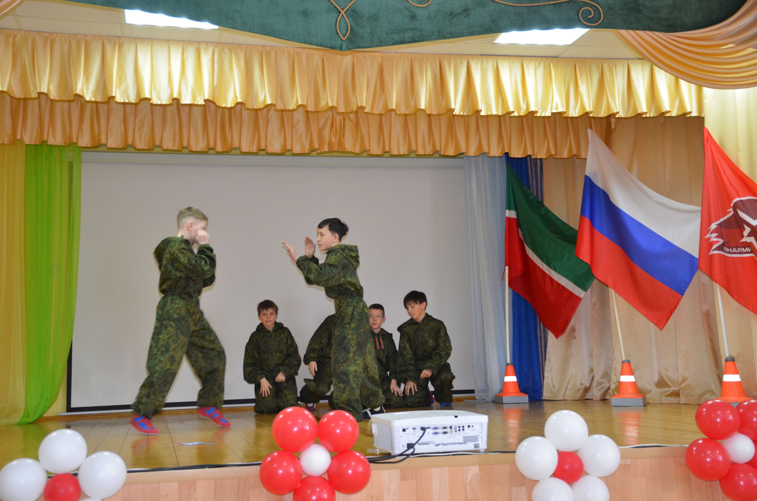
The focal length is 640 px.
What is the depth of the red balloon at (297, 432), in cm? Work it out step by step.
Endpoints: (271, 429), (317, 429)
Physical size ≈ 17.8 cm
Size in the image = 317 - 271 = 46 px
Depth = focal length * physical size / size in the image = 640 * 17.8 / 46 = 247.7 cm
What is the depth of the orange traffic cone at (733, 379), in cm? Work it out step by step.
Endpoints: (725, 357), (744, 400)
Physical size ≈ 32.4 cm
Size in the image = sqrt((744 - 725)^2 + (400 - 357)^2) = 47 px
Depth = focal length * physical size / size in the image = 640 * 32.4 / 47 = 441.2 cm
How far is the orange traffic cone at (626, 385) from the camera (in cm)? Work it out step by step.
Endpoints: (628, 360), (628, 406)
Physical size ≈ 38.0 cm
Size in the image = 406 - 360 = 46 px
Depth = focal length * physical size / size in the image = 640 * 38.0 / 46 = 528.7 cm
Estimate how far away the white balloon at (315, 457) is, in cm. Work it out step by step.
Endpoints: (315, 443), (315, 476)
Physical size ≈ 12.5 cm
Size in the image = 476 - 443 = 33 px
Depth = focal length * physical size / size in the image = 640 * 12.5 / 33 = 242.4 cm
